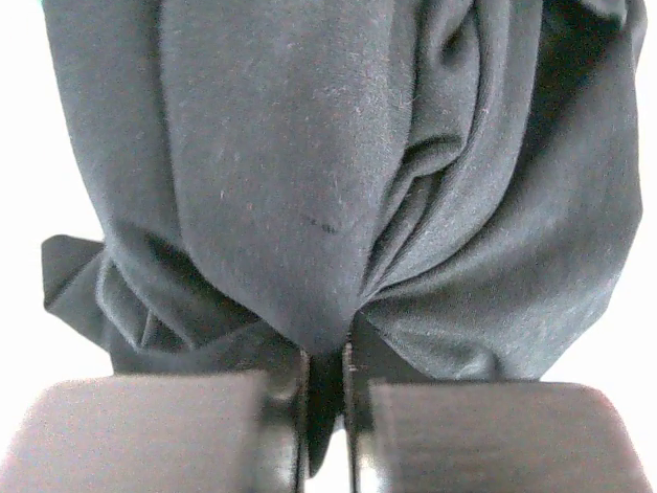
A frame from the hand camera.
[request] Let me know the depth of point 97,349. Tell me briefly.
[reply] Approximately 23.5 cm.
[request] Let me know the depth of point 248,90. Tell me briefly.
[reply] Estimated at 10.6 cm.
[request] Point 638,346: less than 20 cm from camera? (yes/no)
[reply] no
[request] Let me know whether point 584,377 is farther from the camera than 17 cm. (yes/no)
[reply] yes
